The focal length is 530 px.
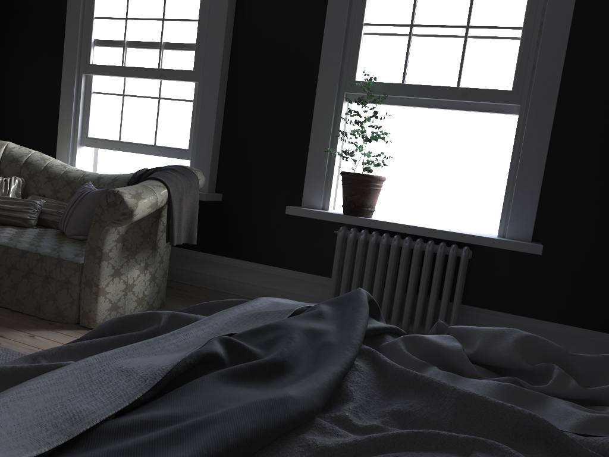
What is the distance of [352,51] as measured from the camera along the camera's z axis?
4309 mm

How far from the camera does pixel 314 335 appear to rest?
4.79ft

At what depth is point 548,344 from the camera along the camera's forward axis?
1.47 metres

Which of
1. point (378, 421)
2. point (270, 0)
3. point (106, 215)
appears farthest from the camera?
point (270, 0)

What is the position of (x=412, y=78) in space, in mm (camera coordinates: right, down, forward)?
(856, -1274, 4180)

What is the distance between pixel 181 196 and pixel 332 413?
2770 mm

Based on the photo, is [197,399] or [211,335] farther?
[211,335]

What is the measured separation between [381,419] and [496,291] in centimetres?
323

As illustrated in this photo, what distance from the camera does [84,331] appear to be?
342 centimetres

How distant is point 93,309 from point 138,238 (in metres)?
0.56

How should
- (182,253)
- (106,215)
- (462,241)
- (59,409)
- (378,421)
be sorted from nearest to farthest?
1. (59,409)
2. (378,421)
3. (106,215)
4. (462,241)
5. (182,253)

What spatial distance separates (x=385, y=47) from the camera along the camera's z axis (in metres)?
4.24

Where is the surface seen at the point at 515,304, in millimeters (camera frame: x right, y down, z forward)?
(1641, 511, 4092)

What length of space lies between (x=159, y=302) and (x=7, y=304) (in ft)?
3.38

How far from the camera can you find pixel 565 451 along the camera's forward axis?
1.06m

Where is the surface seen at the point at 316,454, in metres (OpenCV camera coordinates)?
(0.02, 0.39, 0.97)

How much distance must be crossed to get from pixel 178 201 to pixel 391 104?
1884 millimetres

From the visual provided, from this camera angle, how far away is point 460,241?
155 inches

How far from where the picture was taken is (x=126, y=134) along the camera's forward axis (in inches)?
207

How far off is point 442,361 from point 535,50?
10.4 ft

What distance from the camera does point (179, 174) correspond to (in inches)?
149

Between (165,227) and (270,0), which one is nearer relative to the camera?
(165,227)

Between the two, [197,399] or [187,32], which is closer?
[197,399]
